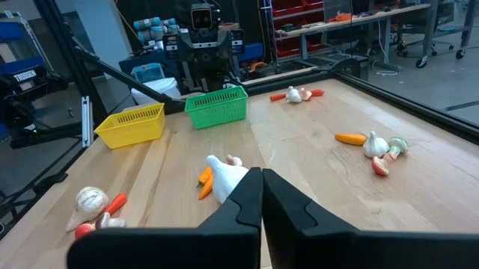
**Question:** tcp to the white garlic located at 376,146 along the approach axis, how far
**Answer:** ~232 mm

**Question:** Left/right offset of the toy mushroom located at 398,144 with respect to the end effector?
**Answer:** 220 mm to the right

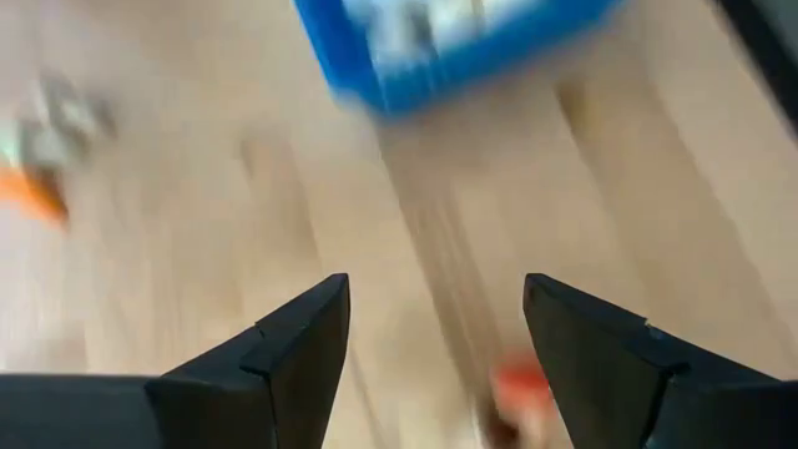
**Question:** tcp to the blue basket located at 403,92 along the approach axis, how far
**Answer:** ~103 mm

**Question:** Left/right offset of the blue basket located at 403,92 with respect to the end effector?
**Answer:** 10 mm to the left

